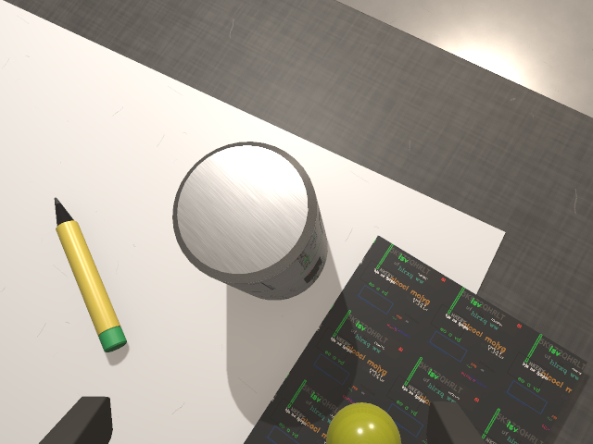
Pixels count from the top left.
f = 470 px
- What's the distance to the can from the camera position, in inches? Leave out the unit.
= 9
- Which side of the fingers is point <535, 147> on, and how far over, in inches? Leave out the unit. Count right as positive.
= +7
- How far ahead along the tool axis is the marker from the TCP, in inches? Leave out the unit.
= 8
